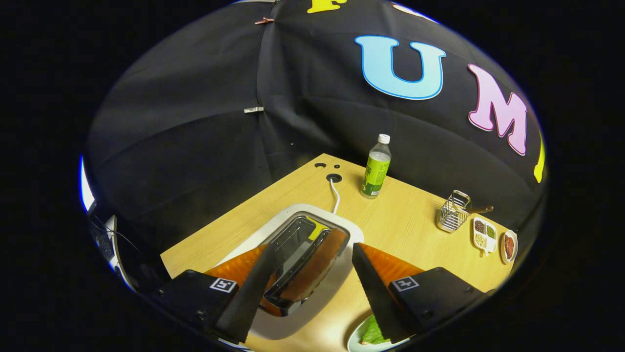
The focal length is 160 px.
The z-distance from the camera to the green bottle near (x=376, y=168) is 42.3 centimeters.
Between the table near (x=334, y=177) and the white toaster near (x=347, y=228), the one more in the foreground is the white toaster.
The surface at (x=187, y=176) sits 54.3 centimeters from the camera.
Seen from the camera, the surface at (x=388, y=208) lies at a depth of 44.3 centimeters.
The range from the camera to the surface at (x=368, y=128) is 57.5 centimeters.
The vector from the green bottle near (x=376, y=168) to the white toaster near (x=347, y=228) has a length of 29.2 centimeters.
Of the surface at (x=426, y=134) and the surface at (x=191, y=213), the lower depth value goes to the surface at (x=426, y=134).
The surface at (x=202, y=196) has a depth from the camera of 63.8 centimeters.
